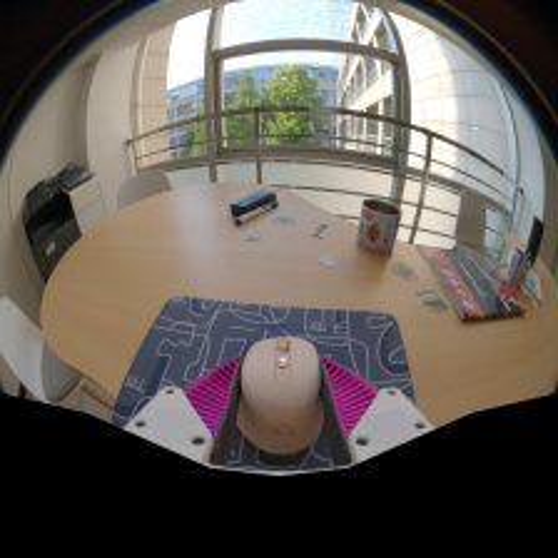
So how far is the surface at (354, 297) from the surface at (332, 265)? Reply in plain English.
The surface at (354, 297) and the surface at (332, 265) are 3.1 inches apart.

I want the one farther from the camera, the surface at (347, 158) or the surface at (354, 297). Reply in plain English.
Seen from the camera, of the surface at (347, 158) and the surface at (354, 297) the further one is the surface at (347, 158).

From the surface at (325, 150), how far is the surface at (200, 262)? Reply in plain English.
Going straight from the surface at (325, 150) to the surface at (200, 262) covers 59.7 inches.

Give an estimate of the distance between the surface at (347, 158) and the surface at (205, 272). Reply in plain English.
Between the surface at (347, 158) and the surface at (205, 272), the distance is 61.6 inches.

